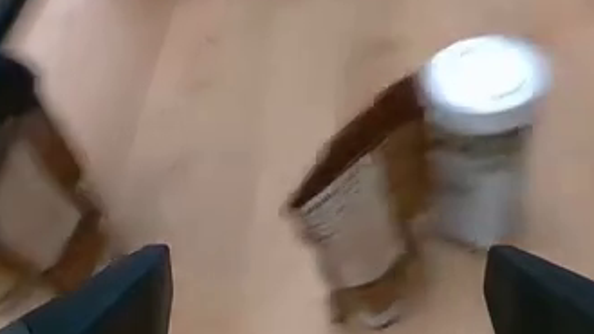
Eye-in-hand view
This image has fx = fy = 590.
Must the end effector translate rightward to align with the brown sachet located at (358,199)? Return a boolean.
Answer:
true
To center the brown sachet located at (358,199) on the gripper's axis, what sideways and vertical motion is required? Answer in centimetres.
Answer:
right by 2.1 centimetres / down by 3.1 centimetres
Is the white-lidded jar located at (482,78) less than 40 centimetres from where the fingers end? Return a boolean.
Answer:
true
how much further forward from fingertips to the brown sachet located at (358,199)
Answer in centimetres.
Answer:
about 11.6 centimetres
